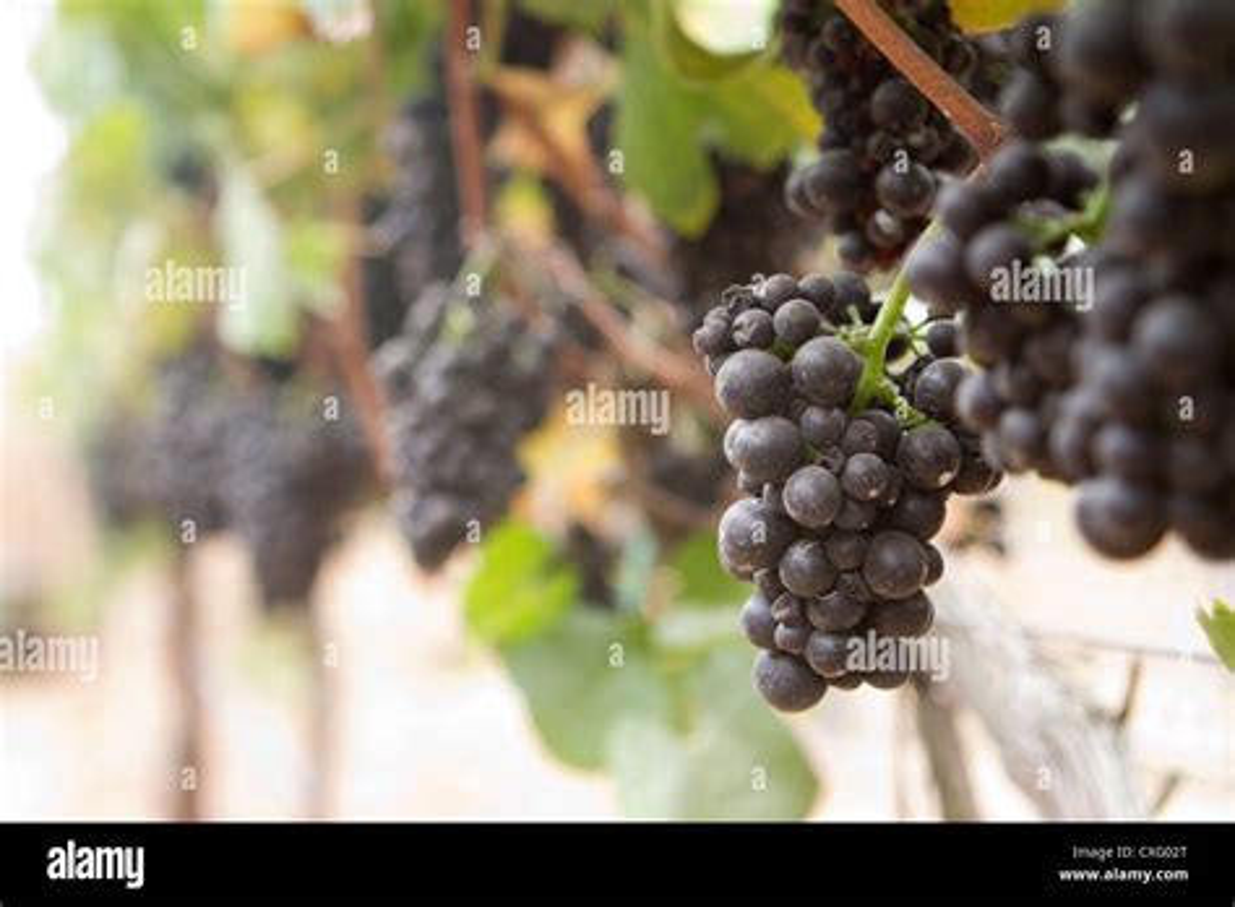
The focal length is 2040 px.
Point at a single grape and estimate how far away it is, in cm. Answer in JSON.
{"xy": [788, 681], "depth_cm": 39.9}
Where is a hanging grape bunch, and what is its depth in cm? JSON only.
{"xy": [829, 483], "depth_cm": 37.7}
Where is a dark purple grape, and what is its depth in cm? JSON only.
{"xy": [1121, 517], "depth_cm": 30.3}
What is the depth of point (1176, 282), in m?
0.299
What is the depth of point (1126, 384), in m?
0.300
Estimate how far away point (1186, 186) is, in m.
0.294
